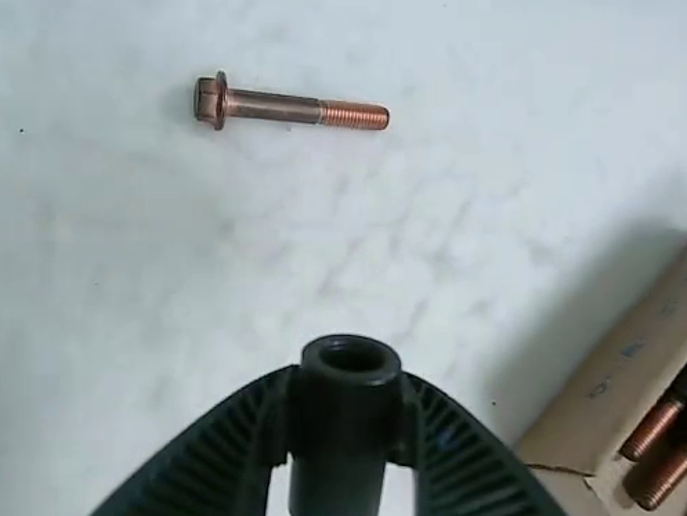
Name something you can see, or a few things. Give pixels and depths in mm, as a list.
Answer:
- black sleeve [346,451]: 120 mm

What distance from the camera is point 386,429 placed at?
0.122 meters

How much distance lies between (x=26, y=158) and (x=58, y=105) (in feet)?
0.071

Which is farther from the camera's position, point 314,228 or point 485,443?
point 314,228

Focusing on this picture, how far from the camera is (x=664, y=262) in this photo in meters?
0.279

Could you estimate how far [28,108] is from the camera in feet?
0.706

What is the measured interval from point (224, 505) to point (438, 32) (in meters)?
0.236

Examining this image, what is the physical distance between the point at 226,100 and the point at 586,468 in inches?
6.68

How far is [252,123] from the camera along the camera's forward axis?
237mm

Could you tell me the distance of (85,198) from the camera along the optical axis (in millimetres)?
213

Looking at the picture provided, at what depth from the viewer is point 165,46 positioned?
0.236m

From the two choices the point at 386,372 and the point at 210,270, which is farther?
the point at 210,270

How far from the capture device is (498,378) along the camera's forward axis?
24.0cm

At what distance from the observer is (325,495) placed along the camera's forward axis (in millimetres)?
125

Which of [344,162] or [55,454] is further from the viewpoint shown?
[344,162]

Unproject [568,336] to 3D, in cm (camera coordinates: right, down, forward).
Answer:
(9.3, 3.2, 25.3)

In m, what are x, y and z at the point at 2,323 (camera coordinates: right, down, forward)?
(-0.105, 0.020, 0.195)

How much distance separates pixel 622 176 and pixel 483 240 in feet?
0.272
